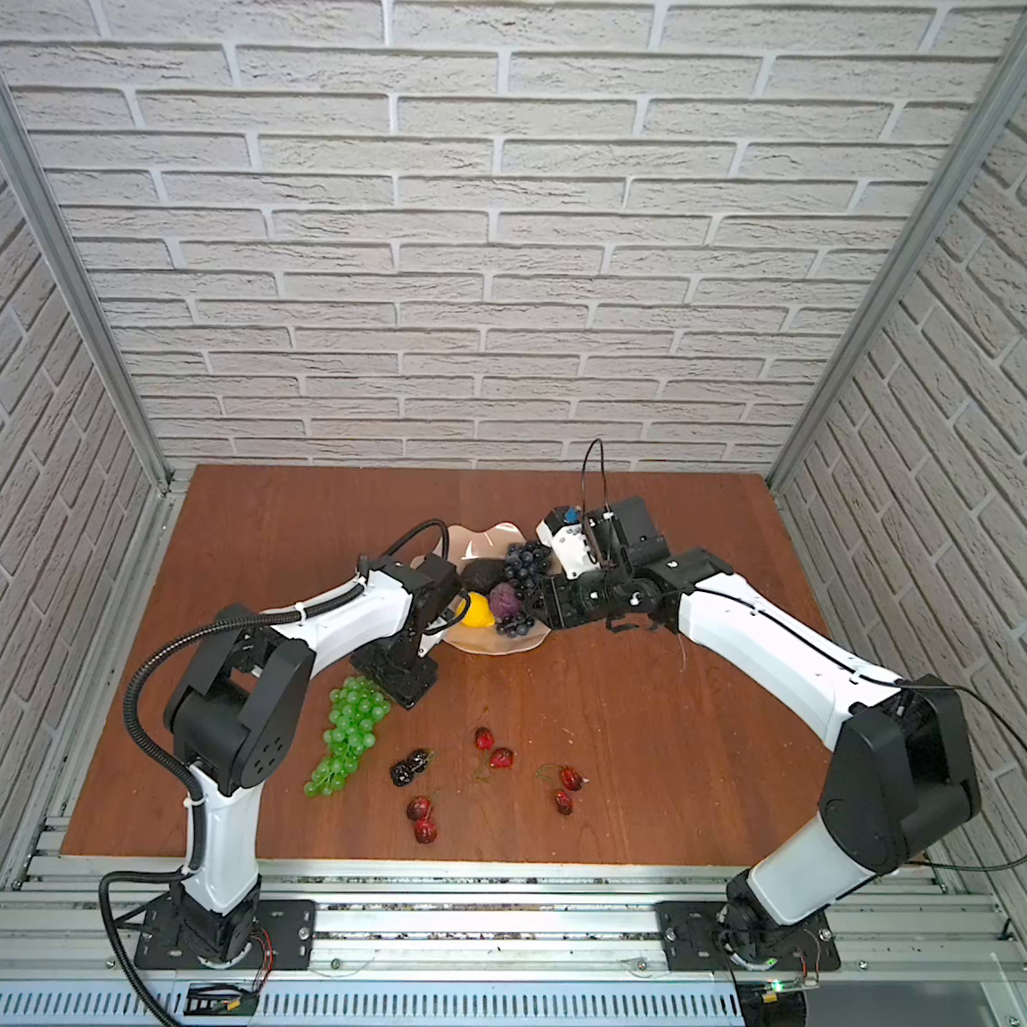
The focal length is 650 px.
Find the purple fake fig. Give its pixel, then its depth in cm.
(504, 599), 100.1 cm
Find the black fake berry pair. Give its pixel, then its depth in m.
(402, 772), 0.860 m
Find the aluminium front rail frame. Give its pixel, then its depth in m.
(394, 947), 0.748 m
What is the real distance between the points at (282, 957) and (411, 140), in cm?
100.6
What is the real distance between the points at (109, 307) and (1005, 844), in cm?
142.6
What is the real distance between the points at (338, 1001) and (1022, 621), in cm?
89.3
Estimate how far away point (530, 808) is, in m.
0.85
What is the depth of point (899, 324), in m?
0.98
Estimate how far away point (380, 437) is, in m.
1.22
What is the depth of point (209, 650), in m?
0.53
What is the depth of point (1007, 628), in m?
0.77
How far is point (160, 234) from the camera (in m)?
0.93
